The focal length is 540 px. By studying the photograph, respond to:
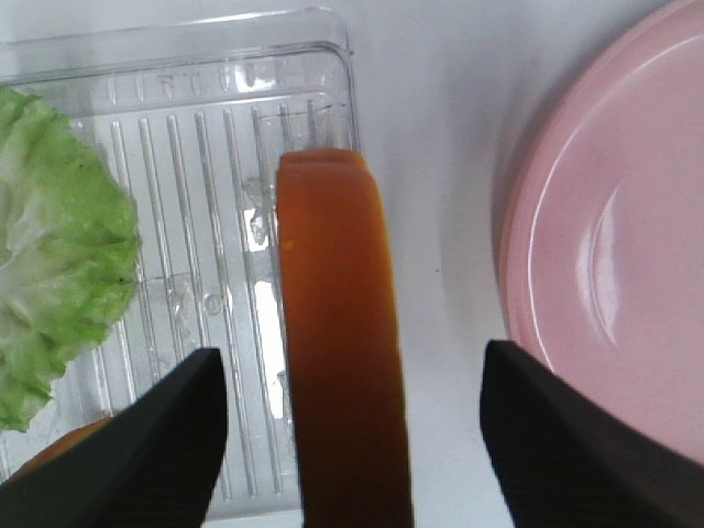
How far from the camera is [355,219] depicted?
93 millimetres

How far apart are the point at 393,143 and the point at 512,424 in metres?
0.136

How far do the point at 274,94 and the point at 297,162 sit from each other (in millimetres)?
113

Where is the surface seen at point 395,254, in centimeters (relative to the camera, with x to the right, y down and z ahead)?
(1.9, 0.6, 22.1)

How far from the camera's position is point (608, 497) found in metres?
0.068

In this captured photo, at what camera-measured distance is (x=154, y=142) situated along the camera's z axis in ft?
0.703

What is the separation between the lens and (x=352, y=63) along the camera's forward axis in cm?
21.2

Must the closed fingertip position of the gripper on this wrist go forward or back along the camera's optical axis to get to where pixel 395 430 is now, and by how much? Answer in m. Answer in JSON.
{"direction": "back", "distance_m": 0.033}

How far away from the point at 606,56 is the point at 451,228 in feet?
0.266

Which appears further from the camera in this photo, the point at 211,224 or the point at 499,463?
the point at 211,224

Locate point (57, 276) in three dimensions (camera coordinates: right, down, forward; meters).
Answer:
(-0.107, 0.013, 0.201)

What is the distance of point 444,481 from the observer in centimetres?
23.2

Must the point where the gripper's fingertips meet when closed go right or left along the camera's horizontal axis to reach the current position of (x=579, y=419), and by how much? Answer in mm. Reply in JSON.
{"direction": "right", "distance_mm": 36}

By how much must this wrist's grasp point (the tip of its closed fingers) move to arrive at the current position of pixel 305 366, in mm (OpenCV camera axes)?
(-7, -12, -36)

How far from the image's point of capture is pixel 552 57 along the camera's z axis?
0.213 m

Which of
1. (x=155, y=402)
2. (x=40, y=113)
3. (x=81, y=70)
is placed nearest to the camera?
(x=155, y=402)

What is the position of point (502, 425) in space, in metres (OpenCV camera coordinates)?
(0.030, 0.037, 0.108)

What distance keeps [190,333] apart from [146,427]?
0.143m

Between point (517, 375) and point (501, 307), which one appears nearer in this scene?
point (517, 375)

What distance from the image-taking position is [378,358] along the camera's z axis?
0.087 meters

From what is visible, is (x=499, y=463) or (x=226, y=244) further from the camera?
(x=226, y=244)

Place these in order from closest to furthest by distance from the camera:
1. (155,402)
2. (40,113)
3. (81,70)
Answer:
(155,402) < (40,113) < (81,70)

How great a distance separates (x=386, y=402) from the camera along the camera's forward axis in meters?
0.087

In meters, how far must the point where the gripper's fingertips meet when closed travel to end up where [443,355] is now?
0.114

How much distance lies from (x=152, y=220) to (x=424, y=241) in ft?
0.359

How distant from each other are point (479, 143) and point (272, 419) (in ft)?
0.464

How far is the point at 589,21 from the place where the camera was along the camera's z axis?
0.212 m
